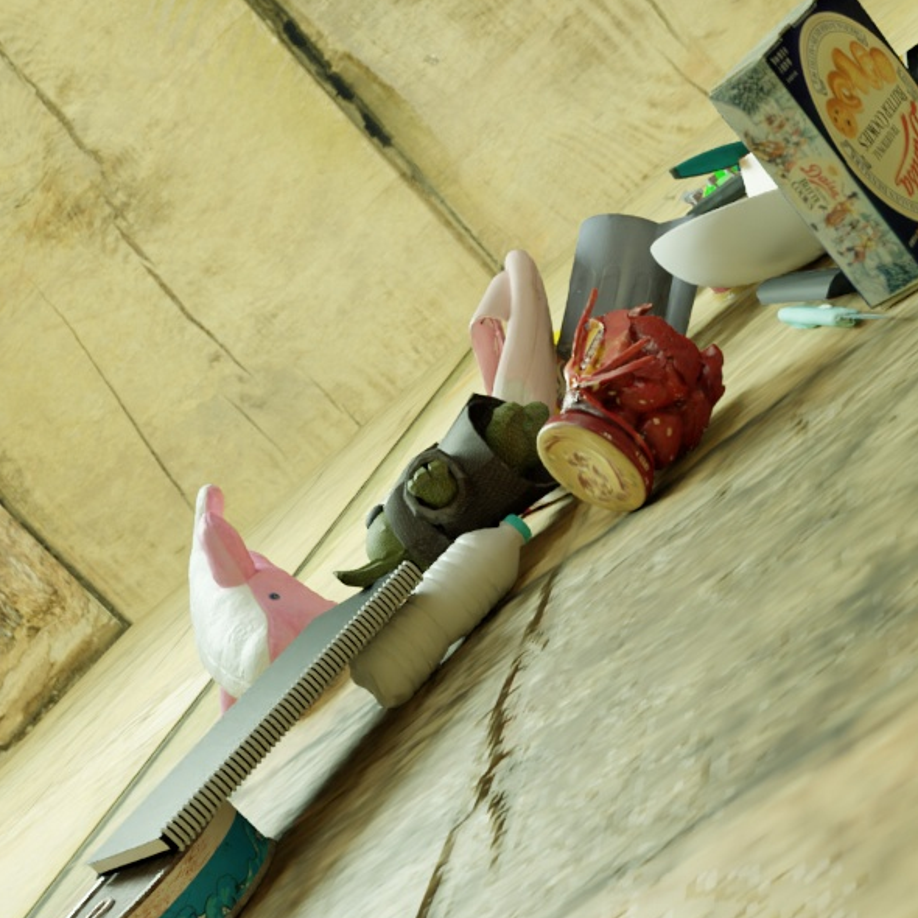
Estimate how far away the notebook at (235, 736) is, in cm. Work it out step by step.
Edges: (407, 562), (121, 868)
True size across the view ≈ 23.6 cm
Apparent size = √((407 - 121)² + (868 - 562)²) = 419 px
Focal length ≈ 1430 px
Depth = focal length × true size / apparent size = 1430 × 23.6 / 419 = 80.5 cm
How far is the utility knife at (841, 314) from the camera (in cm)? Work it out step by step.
Edges: (778, 319), (893, 316)
True size across the view ≈ 6.3 cm
Apparent size = √((893 - 778)² + (319 - 316)²) = 115 px
Depth = focal length × true size / apparent size = 1430 × 6.3 / 115 = 78.3 cm
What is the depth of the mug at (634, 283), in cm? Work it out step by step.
Edges: (686, 219), (562, 359)
True size across the view ≈ 14.1 cm
Apparent size = √((686 - 562)² + (359 - 219)²) = 187 px
Depth = focal length × true size / apparent size = 1430 × 14.1 / 187 = 107.8 cm
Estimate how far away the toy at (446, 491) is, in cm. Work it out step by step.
Edges: (538, 403), (365, 587)
True size across the view ≈ 16.2 cm
Apparent size = √((538 - 365)² + (587 - 403)²) = 253 px
Depth = focal length × true size / apparent size = 1430 × 16.2 / 253 = 91.6 cm
